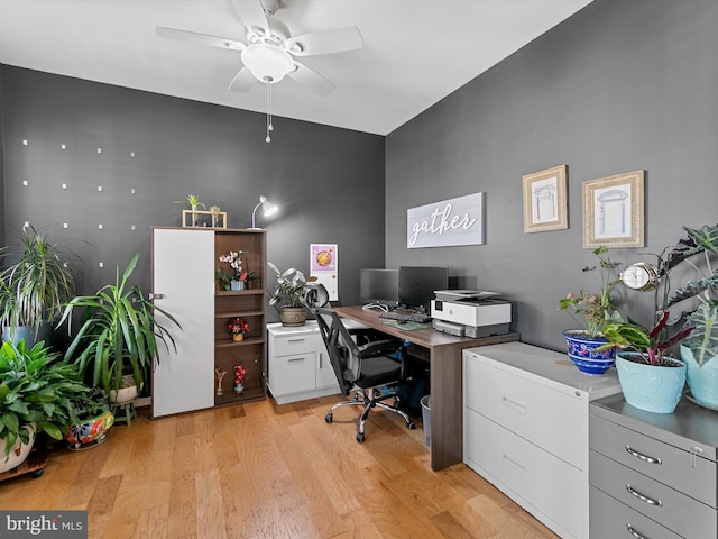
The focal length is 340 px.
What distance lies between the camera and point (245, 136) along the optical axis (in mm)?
3309

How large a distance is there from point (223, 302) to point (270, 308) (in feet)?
1.47

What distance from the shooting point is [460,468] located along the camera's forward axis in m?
2.05

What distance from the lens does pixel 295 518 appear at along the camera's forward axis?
65.6 inches

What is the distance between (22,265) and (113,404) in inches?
46.3

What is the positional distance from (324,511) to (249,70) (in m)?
2.55

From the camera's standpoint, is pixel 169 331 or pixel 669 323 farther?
pixel 169 331

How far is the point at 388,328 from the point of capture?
247 centimetres

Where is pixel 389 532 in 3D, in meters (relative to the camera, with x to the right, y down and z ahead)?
(0.14, 1.23, 1.57)

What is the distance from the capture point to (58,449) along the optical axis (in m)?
2.24

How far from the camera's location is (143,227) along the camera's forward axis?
9.68 feet

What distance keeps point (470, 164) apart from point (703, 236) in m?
1.67

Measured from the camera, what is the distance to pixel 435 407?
2.01 m

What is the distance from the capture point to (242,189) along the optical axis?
3.30 metres

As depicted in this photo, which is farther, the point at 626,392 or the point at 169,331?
the point at 169,331

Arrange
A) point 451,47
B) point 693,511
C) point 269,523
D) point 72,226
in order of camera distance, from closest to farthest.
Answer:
point 693,511 < point 269,523 < point 451,47 < point 72,226

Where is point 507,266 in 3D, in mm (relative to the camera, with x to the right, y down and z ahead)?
(1096, -21, 2475)

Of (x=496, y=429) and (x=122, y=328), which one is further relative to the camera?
(x=122, y=328)

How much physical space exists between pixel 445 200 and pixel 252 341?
2.20 meters

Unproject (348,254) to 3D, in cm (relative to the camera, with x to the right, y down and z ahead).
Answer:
(-12, -17, 379)

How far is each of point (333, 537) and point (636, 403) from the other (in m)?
1.43

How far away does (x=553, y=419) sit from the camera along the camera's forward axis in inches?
62.0

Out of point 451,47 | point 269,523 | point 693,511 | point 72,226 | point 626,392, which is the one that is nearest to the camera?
point 693,511
